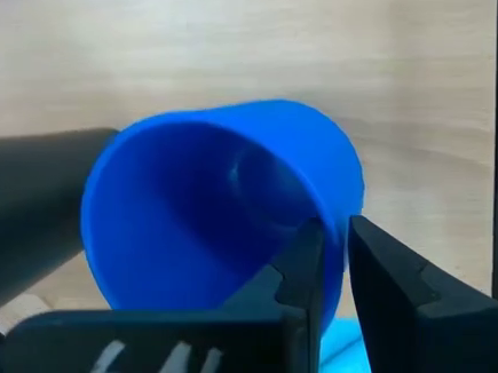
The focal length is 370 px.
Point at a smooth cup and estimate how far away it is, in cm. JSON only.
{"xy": [212, 179], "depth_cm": 16.3}
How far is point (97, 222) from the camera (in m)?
0.114
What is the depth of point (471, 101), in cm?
16.2
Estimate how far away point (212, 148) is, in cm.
15.6
